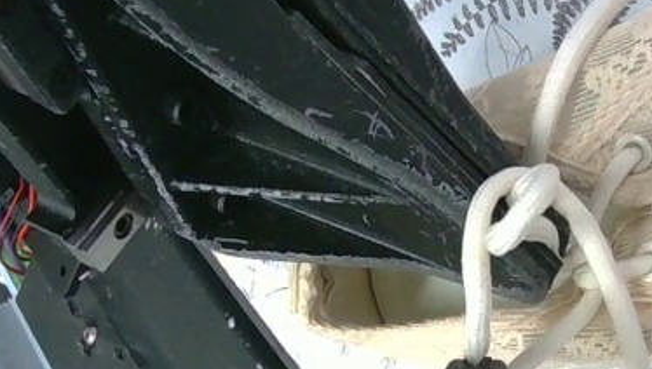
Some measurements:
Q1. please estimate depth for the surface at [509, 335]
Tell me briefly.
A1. About 6.5 inches.

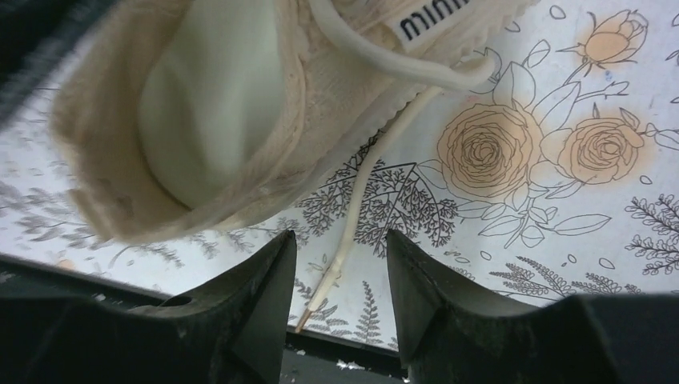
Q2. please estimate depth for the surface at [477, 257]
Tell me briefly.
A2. About 6.1 inches.

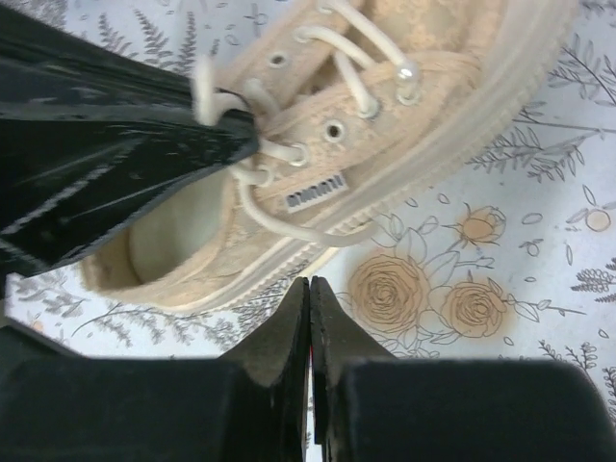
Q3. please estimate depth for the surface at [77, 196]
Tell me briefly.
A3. About 5.0 inches.

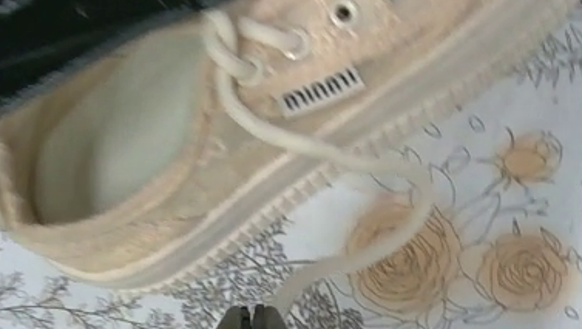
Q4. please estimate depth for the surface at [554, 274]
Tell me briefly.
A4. About 9.0 inches.

